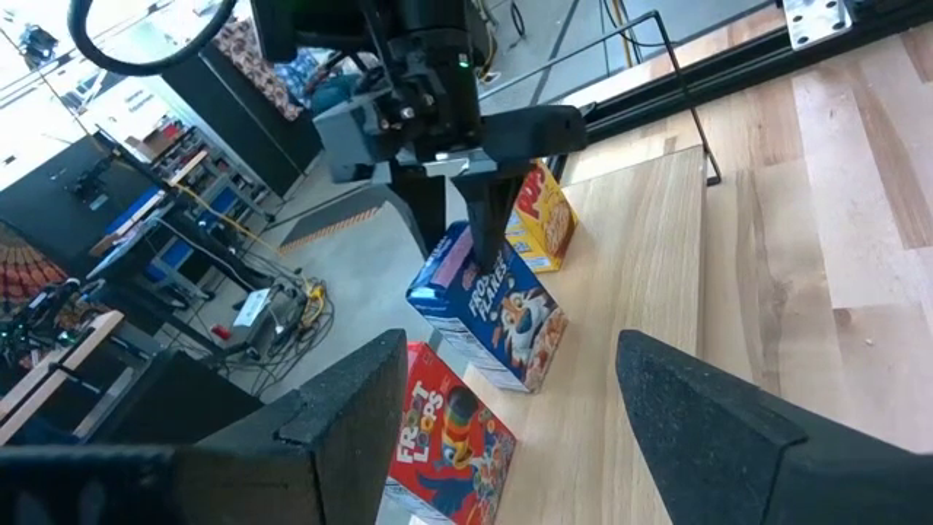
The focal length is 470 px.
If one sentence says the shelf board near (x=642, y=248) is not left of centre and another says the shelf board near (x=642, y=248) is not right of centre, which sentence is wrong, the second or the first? the second
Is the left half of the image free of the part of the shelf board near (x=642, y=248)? yes
